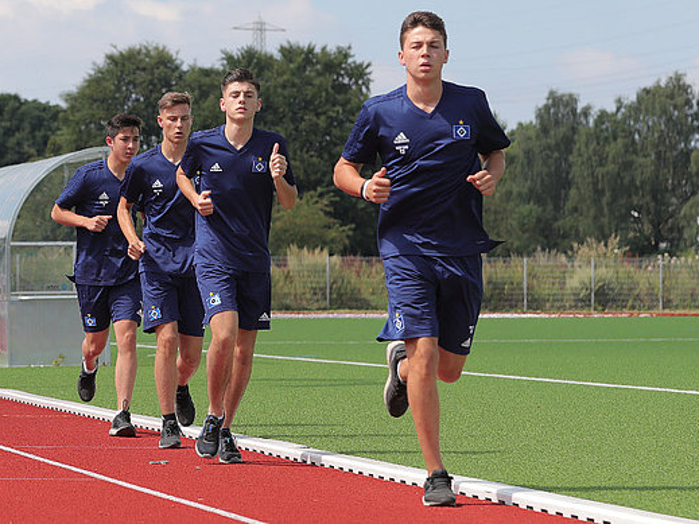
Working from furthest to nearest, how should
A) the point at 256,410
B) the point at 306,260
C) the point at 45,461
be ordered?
the point at 306,260 > the point at 256,410 > the point at 45,461

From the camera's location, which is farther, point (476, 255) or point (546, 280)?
point (546, 280)

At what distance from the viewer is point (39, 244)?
63.1 ft

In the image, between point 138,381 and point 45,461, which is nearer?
point 45,461

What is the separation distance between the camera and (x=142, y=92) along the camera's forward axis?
69.3 metres

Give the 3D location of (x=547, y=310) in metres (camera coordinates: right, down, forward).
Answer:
(7.07, 1.73, 45.69)

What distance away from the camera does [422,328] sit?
6947mm

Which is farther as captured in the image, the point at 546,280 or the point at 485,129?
the point at 546,280

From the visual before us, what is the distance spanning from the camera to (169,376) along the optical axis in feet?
31.5

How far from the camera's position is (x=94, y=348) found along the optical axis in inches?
455

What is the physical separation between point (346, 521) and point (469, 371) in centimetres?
1115

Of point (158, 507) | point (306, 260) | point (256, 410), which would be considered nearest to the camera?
point (158, 507)

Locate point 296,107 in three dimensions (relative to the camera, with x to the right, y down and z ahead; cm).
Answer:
(-293, -865, 7142)

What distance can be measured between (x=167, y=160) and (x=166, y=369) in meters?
1.59

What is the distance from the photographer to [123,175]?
11264 millimetres

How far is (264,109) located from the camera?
71166 millimetres

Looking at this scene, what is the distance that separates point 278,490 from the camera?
285 inches

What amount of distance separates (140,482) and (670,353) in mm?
14991

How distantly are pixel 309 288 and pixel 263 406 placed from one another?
32.9 m

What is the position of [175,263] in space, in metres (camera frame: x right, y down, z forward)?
(-1.31, 0.01, 9.63)

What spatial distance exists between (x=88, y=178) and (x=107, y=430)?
2305mm

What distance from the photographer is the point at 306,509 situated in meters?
6.62

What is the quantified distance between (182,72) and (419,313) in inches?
2611
